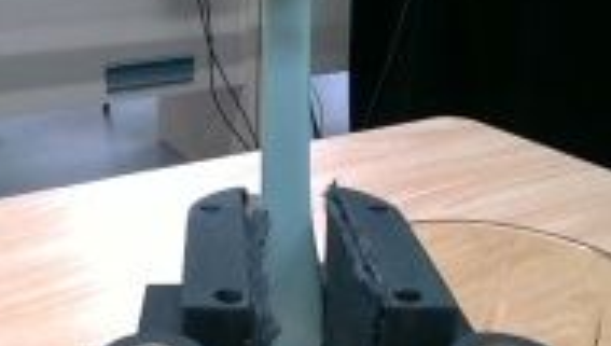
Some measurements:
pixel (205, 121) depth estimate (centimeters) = 195
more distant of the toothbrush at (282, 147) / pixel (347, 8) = pixel (347, 8)
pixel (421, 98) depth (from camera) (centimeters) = 156
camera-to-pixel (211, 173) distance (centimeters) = 47
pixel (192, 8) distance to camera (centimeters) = 158
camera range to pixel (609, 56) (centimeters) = 135
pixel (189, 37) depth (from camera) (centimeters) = 160
